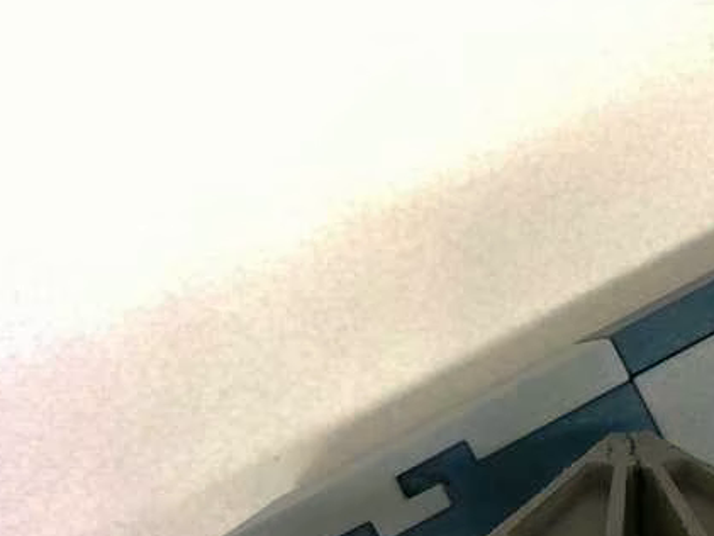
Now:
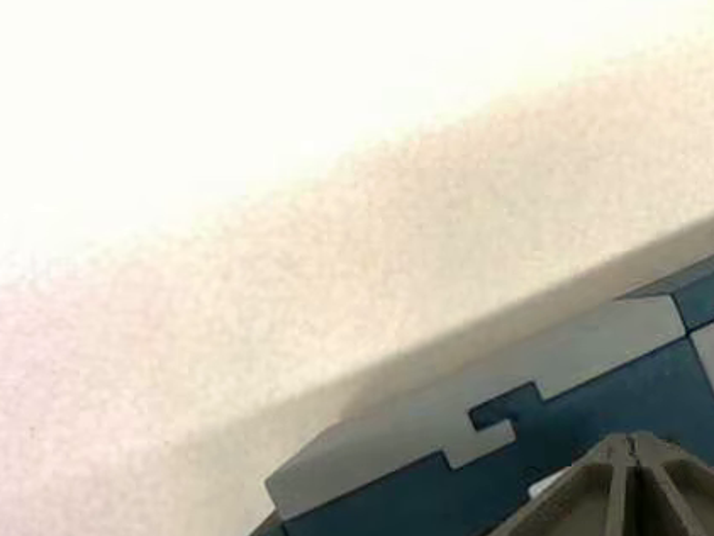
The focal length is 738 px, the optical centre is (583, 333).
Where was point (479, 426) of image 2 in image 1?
[409, 493]
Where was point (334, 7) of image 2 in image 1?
[272, 64]
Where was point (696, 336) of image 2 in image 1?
[640, 380]
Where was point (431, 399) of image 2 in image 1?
[357, 467]
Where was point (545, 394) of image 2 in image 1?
[479, 454]
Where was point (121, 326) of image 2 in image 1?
[66, 403]
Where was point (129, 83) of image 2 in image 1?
[67, 156]
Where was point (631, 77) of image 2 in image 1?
[582, 111]
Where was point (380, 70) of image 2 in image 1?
[322, 123]
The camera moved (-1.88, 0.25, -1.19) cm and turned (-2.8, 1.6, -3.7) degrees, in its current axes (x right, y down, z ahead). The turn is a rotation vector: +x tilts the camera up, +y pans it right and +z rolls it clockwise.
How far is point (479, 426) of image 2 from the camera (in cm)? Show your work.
Match in image 1: (409, 493)
Lens distortion: small
With the camera's turn undone = (409, 493) rotated by (2.8, -1.6, 3.7) degrees = (380, 444)
Parallax in x = 380 - 479 = -99 px
Pixels from centre = 380 - 583 = -203 px
Depth = (focal length * move right - pixels from centre * move ahead) / parallax = (738 * (-1.88) - (-203) * (-1.19)) / (-99) = (-1387.44 - 241.57) / (-99) = -1629.01 / (-99) = 16.5 cm
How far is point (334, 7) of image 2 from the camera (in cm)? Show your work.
Match in image 1: (272, 64)
Lens distortion: small
With the camera's turn undone = (272, 64) rotated by (2.8, -1.6, 3.7) degrees = (261, -2)
Parallax in x = 261 - 334 = -73 px
Pixels from centre = 261 - 583 = -322 px
Depth = (focal length * move right - pixels from centre * move ahead) / parallax = (738 * (-1.88) - (-322) * (-1.19)) / (-73) = (-1387.44 - 383.18) / (-73) = -1770.62 / (-73) = 24.3 cm
